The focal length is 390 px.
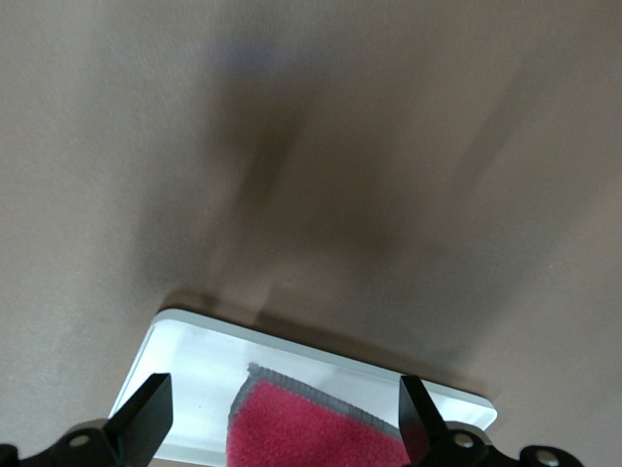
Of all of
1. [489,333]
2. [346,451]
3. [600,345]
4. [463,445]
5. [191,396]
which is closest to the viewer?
[463,445]

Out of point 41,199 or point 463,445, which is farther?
point 41,199

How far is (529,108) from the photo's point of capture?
0.567 ft

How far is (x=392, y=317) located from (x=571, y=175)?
0.119 metres

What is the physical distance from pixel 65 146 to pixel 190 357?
0.119m

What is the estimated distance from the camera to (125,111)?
0.147 metres

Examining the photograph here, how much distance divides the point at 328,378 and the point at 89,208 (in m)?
0.158

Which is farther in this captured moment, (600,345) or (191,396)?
(600,345)

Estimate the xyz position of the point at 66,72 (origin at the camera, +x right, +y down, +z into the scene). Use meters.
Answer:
(-0.088, -0.058, 0.138)

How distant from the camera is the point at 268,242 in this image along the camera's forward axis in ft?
0.603

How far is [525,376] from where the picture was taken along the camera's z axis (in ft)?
0.876

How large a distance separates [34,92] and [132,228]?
62 millimetres

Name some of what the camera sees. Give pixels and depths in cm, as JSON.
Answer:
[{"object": "white tray", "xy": [189, 367], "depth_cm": 20.8}, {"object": "cloth", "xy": [309, 432], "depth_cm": 15.5}]

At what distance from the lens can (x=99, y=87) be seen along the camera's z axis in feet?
0.466

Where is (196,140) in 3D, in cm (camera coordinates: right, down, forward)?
(-4.6, -3.8, 15.6)

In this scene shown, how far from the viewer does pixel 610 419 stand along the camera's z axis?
0.313 metres

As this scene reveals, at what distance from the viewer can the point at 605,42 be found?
164 mm

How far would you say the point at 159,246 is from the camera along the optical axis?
0.577ft
